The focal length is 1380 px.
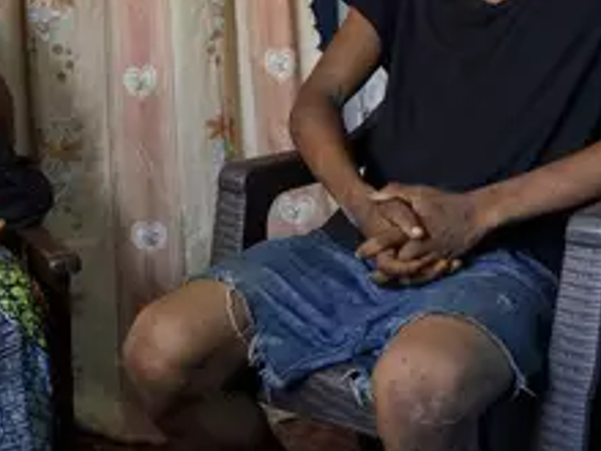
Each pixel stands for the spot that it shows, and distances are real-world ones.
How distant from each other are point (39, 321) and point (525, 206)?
2.34 ft

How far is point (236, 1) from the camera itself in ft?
9.04

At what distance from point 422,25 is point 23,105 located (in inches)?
34.6

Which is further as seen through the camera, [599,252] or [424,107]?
[424,107]

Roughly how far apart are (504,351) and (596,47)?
18.4 inches

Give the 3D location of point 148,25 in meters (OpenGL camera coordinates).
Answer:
(-0.29, 0.39, -2.65)

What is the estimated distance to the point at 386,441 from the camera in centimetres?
173

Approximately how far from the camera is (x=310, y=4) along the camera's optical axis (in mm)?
2803

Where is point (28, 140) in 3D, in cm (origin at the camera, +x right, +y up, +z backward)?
(-53, 17, -264)

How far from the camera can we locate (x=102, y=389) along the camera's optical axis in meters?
2.80

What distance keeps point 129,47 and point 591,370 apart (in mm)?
1260

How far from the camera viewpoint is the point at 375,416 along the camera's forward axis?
1765 millimetres

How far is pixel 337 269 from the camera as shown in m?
2.01

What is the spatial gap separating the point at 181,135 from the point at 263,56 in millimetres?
227

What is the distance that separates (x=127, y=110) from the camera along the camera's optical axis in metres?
2.67

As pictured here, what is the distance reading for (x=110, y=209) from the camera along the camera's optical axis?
107 inches

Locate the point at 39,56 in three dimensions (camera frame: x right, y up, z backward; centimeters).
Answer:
(-50, 32, -259)

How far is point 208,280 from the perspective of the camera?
1984mm

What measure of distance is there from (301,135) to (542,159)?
369mm
